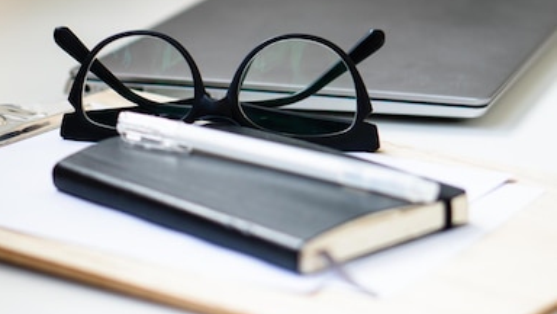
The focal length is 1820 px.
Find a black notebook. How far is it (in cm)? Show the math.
Position in the image: (253, 205)
Edge pixels: (52, 173), (464, 223)
Apparent size = √((464 − 52)² + (223 − 173)²) = 415 px
Actual size ≈ 16.2 cm
Distance = focal length × actual size / apparent size = 1820 × 16.2 / 415 = 71.0 cm
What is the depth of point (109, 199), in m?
0.74
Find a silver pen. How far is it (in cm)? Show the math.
Position in the image: (276, 156)
Edge pixels: (119, 121), (438, 191)
Apparent size = √((438 − 119)² + (191 − 121)²) = 327 px
Actual size ≈ 13.1 cm
Distance = focal length × actual size / apparent size = 1820 × 13.1 / 327 = 72.9 cm
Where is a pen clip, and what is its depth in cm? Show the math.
Position in the image: (147, 135)
Edge pixels: (116, 124), (189, 151)
Apparent size = √((189 − 116)² + (151 − 124)²) = 78 px
Actual size ≈ 3.3 cm
Distance = focal length × actual size / apparent size = 1820 × 3.3 / 78 = 77.0 cm
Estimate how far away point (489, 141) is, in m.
0.87
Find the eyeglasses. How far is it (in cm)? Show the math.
Position in the image: (248, 101)
Edge pixels: (74, 80), (367, 95)
Apparent size = √((367 − 74)² + (95 − 80)²) = 293 px
Actual size ≈ 14.1 cm
Distance = focal length × actual size / apparent size = 1820 × 14.1 / 293 = 87.6 cm
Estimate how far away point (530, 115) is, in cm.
92.0
